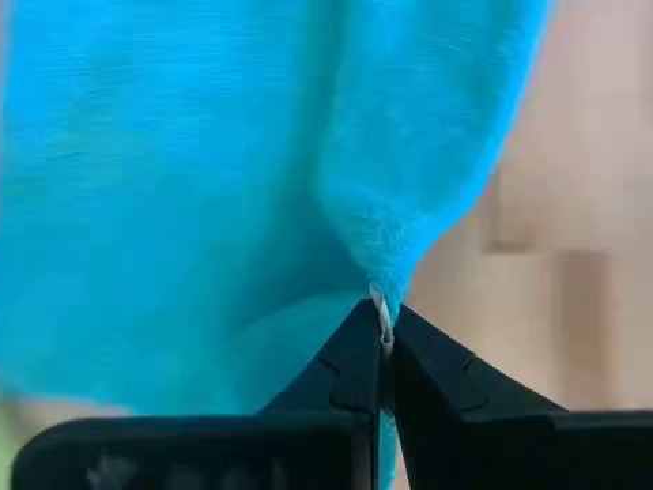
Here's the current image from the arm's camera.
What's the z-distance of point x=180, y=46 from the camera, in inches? 7.9
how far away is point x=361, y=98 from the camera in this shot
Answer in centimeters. 17.4
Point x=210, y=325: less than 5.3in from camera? no
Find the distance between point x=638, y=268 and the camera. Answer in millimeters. 156
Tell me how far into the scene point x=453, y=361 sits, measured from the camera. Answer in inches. 2.9
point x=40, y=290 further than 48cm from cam no
